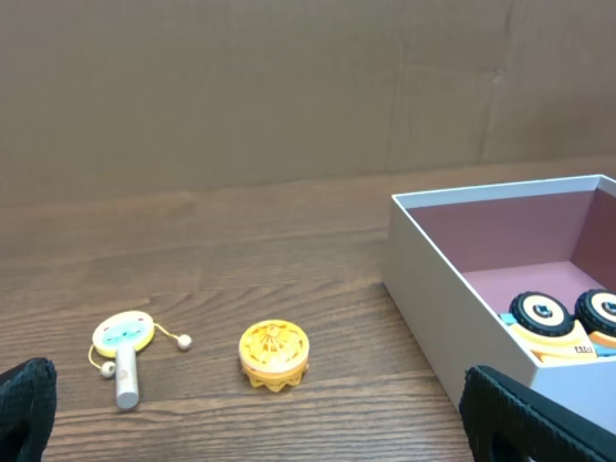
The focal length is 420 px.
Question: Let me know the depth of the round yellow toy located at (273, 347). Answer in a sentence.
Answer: Its depth is about 30.5 centimetres.

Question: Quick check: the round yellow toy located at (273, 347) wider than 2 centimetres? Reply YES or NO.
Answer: YES.

